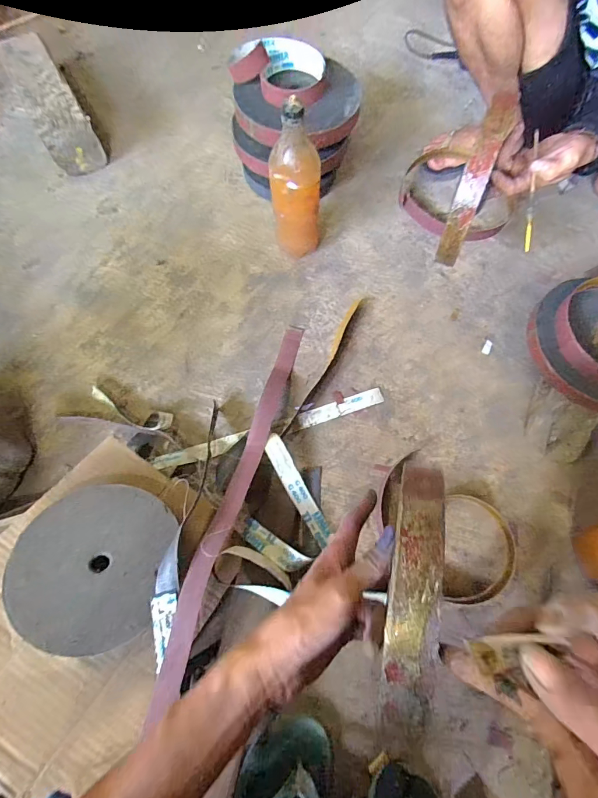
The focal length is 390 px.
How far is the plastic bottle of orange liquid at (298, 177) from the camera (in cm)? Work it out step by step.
Endpoints: (294, 95), (294, 257)
Actual size: about 26.5 cm
Size in pixels = 257 - 95 = 162 px
Depth = focal length * actual size / size in pixels = 390 * 26.5 / 162 = 63.8 cm
